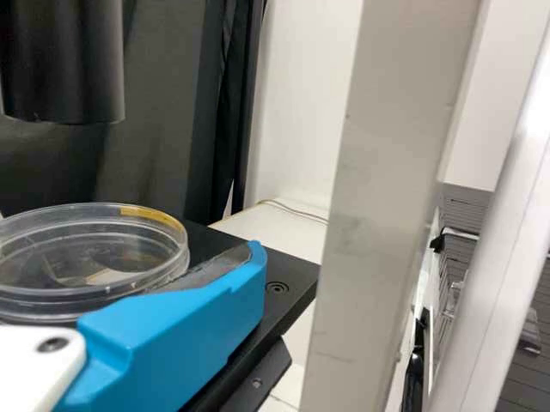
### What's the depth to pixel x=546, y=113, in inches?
About 5.2 in

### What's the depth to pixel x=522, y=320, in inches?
About 5.5 in

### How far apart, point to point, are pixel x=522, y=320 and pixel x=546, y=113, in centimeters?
About 7.3 cm

